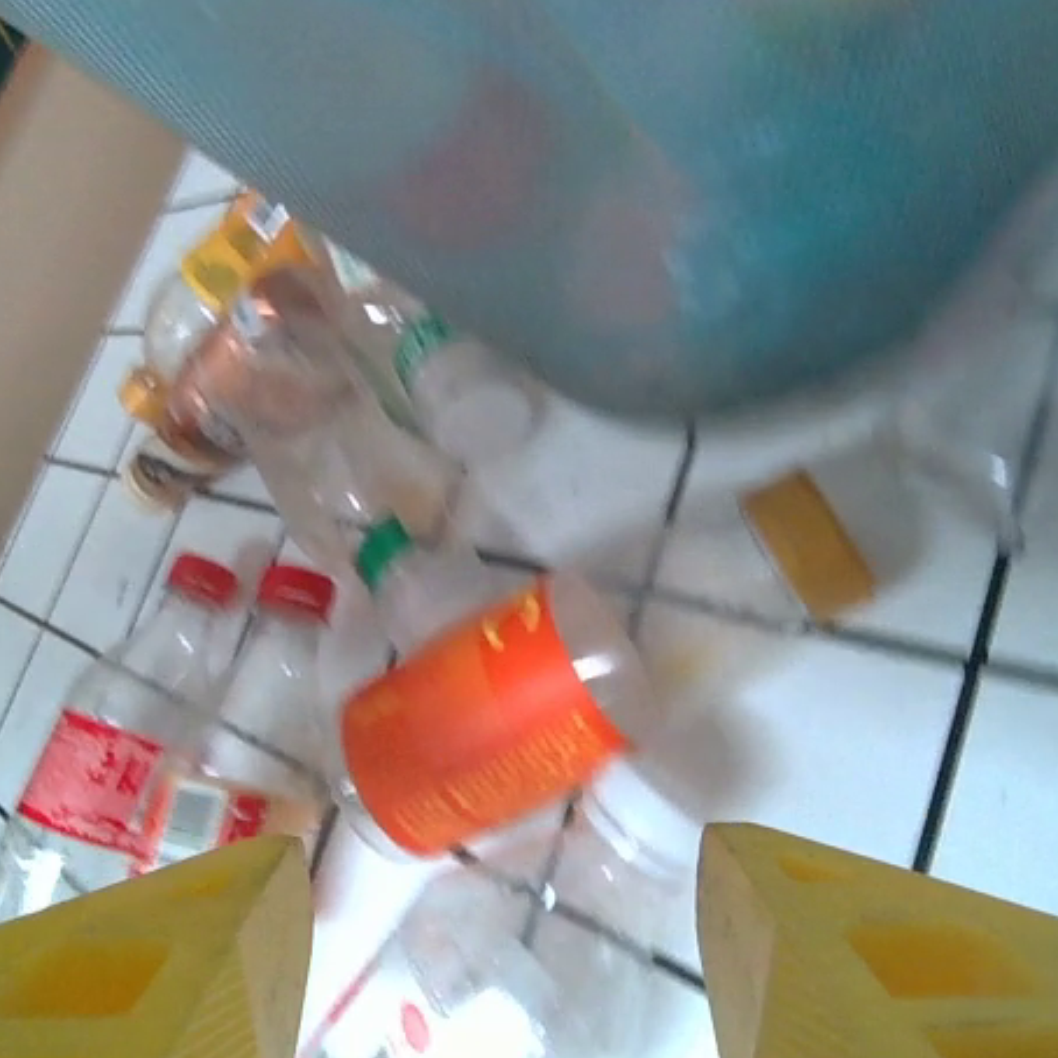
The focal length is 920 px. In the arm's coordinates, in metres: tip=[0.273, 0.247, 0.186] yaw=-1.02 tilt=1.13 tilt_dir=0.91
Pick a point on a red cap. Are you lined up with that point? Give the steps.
Red cap: pixel (297, 588)
Where the gripper would land if lowered vertically: (947, 993)
Gap right in the picture ≈ -0.183 m
Gap up in the picture ≈ 0.145 m
Picture right, in the arm's axes = (cos(yaw), sin(yaw)) = (cos(-1.02), sin(-1.02)) = (0.523, -0.852)
Picture up, in the arm's axes = (-sin(yaw), cos(yaw)) = (0.852, 0.523)
Move = gap right * picture right + gap up * picture up = -0.183 * (0.523, -0.852) + 0.145 * (0.852, 0.523) = (0.028, 0.232) m
Goal = tip + move = (0.273, 0.247) + (0.028, 0.232) = (0.301, 0.479) m
Length of the move = sqrt(0.028^2 + 0.232^2) = 0.234 m
Lined up (within 0.02 m)? 0.234 >= 0.02, so no
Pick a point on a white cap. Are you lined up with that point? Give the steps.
White cap: pixel (632, 814)
Where the gripper would land if lowered vertically: (947, 993)
Gap right in the picture ≈ -0.050 m
Gap up in the picture ≈ 0.039 m
Picture right, in the arm's axes = (cos(yaw), sin(yaw)) = (cos(-1.02), sin(-1.02)) = (0.523, -0.852)
Picture up, in the arm's axes = (-sin(yaw), cos(yaw)) = (0.852, 0.523)
Move = gap right * picture right + gap up * picture up = -0.050 * (0.523, -0.852) + 0.039 * (0.852, 0.523) = (0.007, 0.063) m
Goal = tip + move = (0.273, 0.247) + (0.007, 0.063) = (0.280, 0.310) m
Length of the move = sqrt(0.007^2 + 0.063^2) = 0.063 m
Lined up (within 0.02 m)? 0.063 >= 0.02, so no
